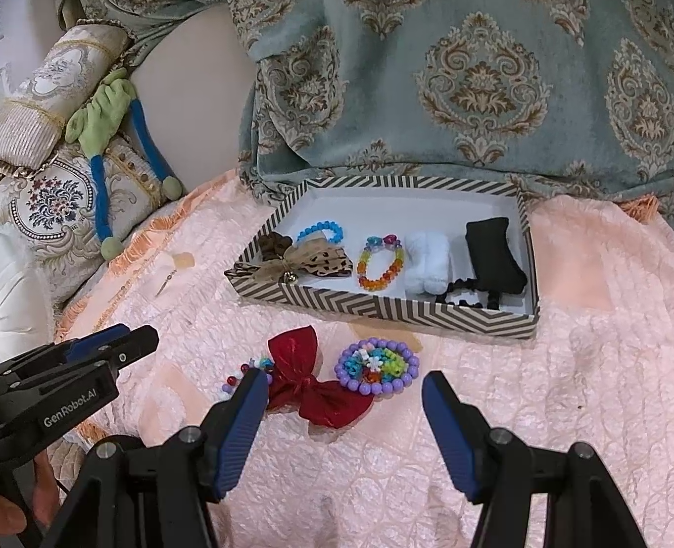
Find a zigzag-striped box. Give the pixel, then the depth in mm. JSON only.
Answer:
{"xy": [386, 311], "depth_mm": 274}

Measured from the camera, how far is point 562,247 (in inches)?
11.66

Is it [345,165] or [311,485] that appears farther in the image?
[345,165]

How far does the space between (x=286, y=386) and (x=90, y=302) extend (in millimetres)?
535

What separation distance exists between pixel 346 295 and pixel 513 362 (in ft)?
0.534

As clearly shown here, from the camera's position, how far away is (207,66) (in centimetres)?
55.3

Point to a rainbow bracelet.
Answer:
[381,263]

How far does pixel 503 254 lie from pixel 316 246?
0.202 metres

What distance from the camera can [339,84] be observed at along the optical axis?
43.1cm

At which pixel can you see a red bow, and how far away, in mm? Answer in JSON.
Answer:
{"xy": [316, 384], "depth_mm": 232}

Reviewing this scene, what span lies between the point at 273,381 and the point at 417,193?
1.061 feet

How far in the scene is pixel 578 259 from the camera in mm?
279

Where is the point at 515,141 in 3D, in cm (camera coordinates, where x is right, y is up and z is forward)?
(26.6, 20.5, 36.9)

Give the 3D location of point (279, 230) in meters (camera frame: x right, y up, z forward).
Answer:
(-0.082, 0.062, 0.425)

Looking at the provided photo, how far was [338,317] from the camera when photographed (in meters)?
0.303

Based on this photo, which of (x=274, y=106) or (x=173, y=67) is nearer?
(x=274, y=106)

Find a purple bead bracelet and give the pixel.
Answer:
(376, 367)

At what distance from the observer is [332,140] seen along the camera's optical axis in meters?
0.506

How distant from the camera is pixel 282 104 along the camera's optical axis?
476 millimetres

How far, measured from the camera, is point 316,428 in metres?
0.216

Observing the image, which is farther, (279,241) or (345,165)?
(345,165)
